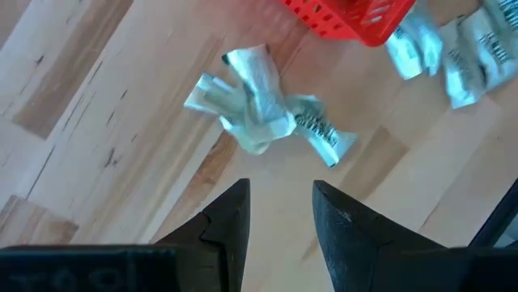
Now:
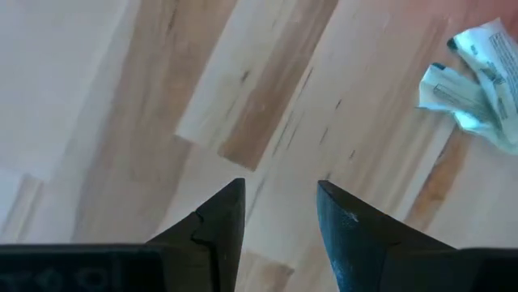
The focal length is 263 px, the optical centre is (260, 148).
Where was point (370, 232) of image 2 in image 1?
on the gripper
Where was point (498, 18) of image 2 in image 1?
[262, 44]
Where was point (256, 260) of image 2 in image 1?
[44, 213]
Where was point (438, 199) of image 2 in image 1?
[210, 183]
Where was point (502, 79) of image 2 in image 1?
[254, 93]
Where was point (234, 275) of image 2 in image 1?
on the gripper
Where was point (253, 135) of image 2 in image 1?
[46, 110]
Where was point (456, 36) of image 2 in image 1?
[228, 53]
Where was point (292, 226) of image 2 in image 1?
[79, 190]
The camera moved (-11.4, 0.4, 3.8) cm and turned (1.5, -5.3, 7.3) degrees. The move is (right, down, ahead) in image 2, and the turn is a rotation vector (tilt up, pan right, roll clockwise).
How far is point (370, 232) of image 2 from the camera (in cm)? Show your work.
In image 1: it moves with the camera, so can't triangulate
Estimated depth ≈ 6.5 cm
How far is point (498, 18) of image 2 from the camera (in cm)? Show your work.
In image 1: (262, 44)
Lens distortion: small
Without the rotation = (262, 44) rotated by (-1.5, 5.3, -7.3) degrees = (273, 51)
Parallax in x = 273 − 498 = -225 px
Pixels from centre = 273 − 260 = 13 px
Depth = (focal length × move right − pixels from centre × move ahead) ÷ parallax = (263 × (-11.4) − 13 × 3.8) ÷ (-225) = (-2998.2 − 49.4) ÷ (-225) = -3047.6 ÷ (-225) = 13.5 cm
